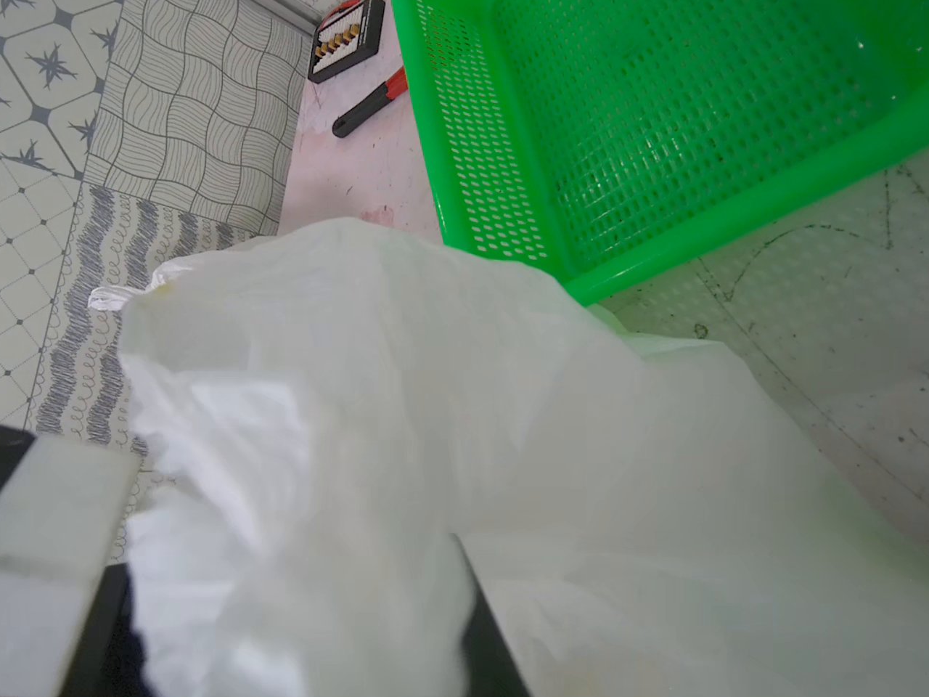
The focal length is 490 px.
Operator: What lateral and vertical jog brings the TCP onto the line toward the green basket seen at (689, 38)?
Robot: right: 7.6 inches, then up: 3.1 inches
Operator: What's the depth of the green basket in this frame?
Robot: 12.8 inches
